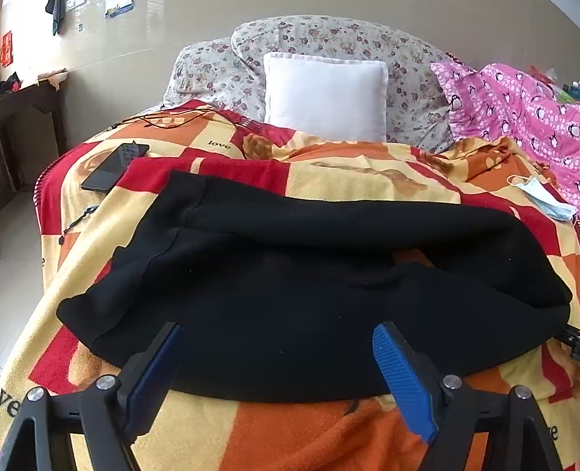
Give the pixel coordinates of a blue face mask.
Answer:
(545, 199)

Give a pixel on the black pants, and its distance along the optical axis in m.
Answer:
(293, 298), 0.223 m

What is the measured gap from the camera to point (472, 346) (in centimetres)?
17.0

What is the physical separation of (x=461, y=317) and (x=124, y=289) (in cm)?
27.8

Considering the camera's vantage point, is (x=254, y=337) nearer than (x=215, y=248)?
Yes

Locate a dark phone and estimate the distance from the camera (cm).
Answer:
(114, 168), 43.5 cm

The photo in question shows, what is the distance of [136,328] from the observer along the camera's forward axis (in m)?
0.178

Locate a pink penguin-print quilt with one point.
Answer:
[572, 154]

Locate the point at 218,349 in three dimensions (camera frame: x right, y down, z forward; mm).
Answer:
(-49, 79, 176)

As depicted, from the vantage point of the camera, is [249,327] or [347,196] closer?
[249,327]

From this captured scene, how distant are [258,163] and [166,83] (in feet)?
3.890

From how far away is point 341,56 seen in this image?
80.6cm

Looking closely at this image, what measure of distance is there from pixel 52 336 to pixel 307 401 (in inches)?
9.01

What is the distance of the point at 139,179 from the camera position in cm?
32.7

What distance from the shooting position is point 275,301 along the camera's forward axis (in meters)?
0.220

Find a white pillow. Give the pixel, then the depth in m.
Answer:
(325,92), 0.743 m

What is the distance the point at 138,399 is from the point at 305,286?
184mm

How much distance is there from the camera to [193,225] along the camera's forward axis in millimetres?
281

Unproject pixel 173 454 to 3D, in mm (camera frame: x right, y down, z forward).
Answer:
(-73, 139, 123)

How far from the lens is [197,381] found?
0.156 m

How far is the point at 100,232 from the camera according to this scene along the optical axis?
27.1cm
